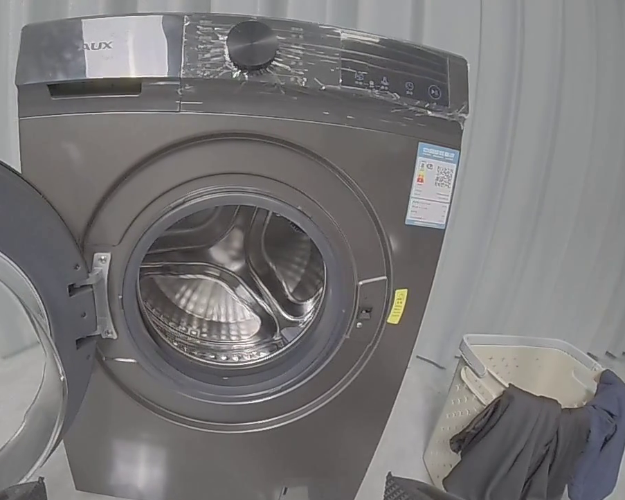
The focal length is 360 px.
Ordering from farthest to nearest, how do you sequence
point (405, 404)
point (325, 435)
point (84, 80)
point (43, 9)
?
1. point (405, 404)
2. point (43, 9)
3. point (325, 435)
4. point (84, 80)

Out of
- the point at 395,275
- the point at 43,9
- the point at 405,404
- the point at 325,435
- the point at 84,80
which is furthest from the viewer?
the point at 405,404

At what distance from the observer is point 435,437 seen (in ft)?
2.694

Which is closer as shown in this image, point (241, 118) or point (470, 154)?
point (241, 118)

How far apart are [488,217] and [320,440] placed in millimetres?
941

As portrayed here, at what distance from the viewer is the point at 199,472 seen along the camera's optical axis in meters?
0.555

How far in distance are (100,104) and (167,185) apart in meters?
0.130

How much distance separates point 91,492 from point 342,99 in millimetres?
814

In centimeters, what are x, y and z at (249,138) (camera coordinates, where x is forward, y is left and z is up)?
(43.1, 7.1, 13.6)

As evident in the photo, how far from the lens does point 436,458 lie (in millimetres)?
793

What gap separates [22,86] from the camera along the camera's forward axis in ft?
1.091

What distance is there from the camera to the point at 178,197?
1.425 ft

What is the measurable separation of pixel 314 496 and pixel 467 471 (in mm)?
301

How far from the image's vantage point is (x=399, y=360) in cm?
57.4

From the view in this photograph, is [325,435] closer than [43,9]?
Yes

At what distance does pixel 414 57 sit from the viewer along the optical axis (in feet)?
1.493

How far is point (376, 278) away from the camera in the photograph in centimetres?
52.7

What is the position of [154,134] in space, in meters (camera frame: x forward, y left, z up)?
(0.398, 0.180, 0.143)

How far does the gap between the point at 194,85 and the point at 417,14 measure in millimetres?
899

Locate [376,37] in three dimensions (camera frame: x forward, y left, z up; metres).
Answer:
(0.440, -0.092, 0.267)

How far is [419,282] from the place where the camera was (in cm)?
54.2

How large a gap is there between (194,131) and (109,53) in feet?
0.459
